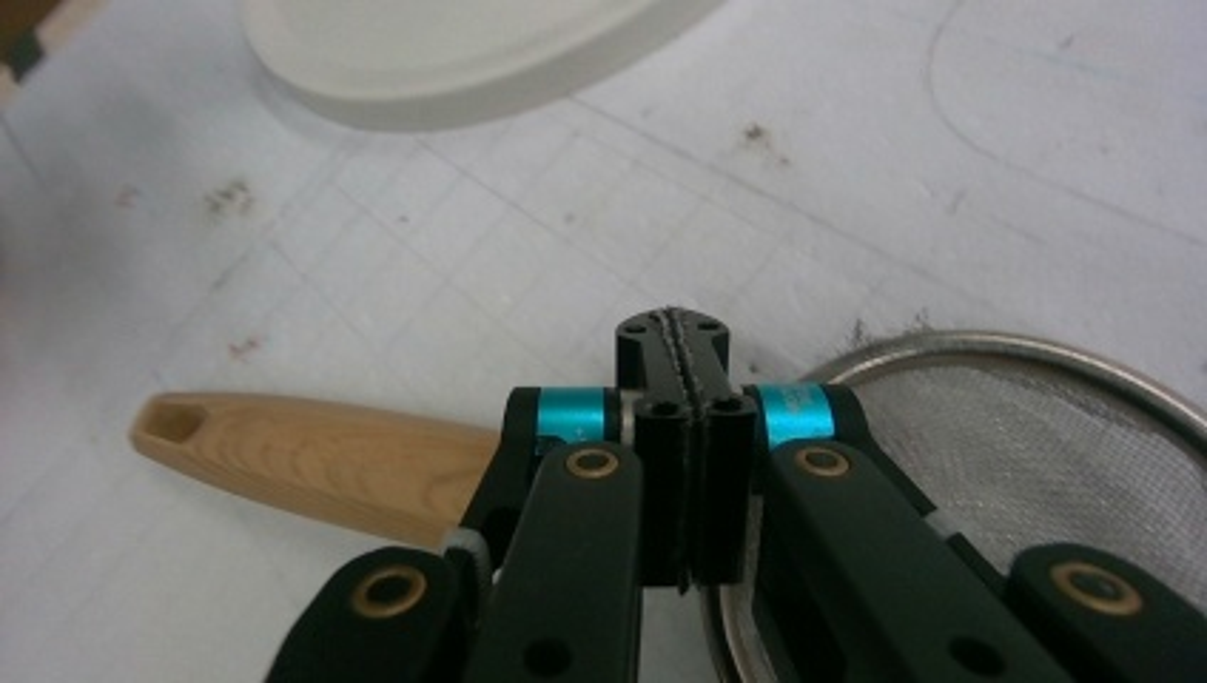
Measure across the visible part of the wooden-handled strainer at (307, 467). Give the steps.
True size ~ 2.4 cm
Endpoints: (298, 513), (321, 401)
Size in the image = sqrt((321 - 298)**2 + (513 - 401)**2) = 114 px
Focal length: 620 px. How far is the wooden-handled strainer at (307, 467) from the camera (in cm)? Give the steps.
Depth = focal length * true size / size in the image = 620 * 2.4 / 114 = 13.1 cm
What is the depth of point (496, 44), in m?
0.156
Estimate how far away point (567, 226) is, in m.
0.140
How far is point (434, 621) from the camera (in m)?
0.051
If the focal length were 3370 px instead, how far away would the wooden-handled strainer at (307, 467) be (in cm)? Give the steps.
Depth = focal length * true size / size in the image = 3370 * 2.4 / 114 = 70.9 cm
